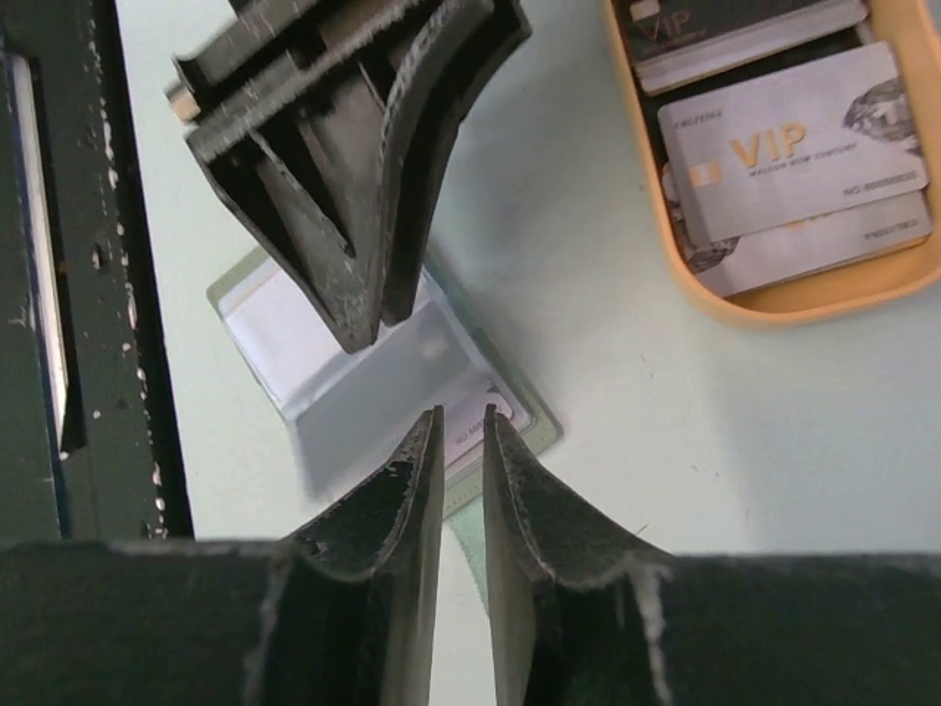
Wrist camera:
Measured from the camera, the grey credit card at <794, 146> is 23.9cm away.
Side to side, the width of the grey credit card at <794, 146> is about 5.7cm.
